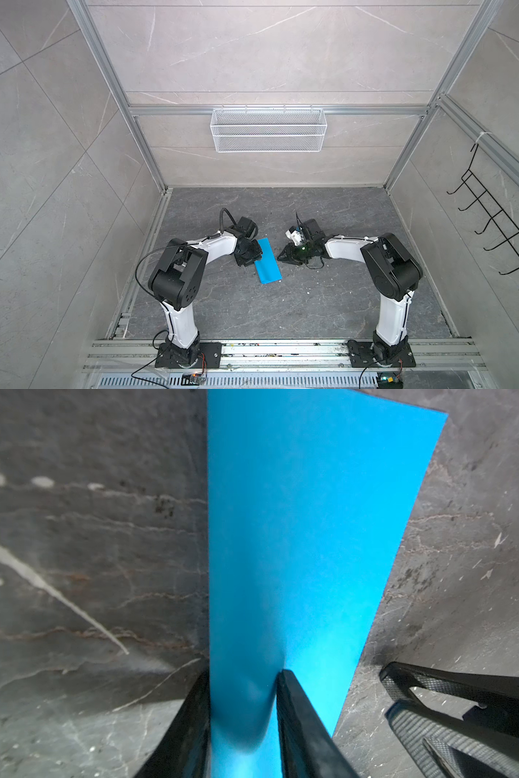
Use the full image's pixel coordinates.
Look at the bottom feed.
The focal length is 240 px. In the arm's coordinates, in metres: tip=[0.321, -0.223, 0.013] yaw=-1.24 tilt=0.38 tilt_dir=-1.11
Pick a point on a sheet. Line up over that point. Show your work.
Sheet: pixel (304, 511)
Where the gripper would land: (242, 690)
Error right in the image: about 0.022 m
Error up in the image: about 0.063 m
Image right, in the arm's axes = (cos(yaw), sin(yaw)) = (cos(-1.24), sin(-1.24)) = (0.325, -0.946)
Image up, in the arm's axes = (-sin(yaw), cos(yaw)) = (0.946, 0.325)
Move = error right * image right + error up * image up = 0.022 * (0.325, -0.946) + 0.063 * (0.946, 0.325) = (0.067, 0.000) m
New position = tip + move = (0.321, -0.223) + (0.067, 0.000) = (0.388, -0.223) m
Distance to move = sqrt(0.067^2 + 0.000^2) = 0.067 m
Lined up to begin with (within 0.02 m)? 0.067 >= 0.02, so no
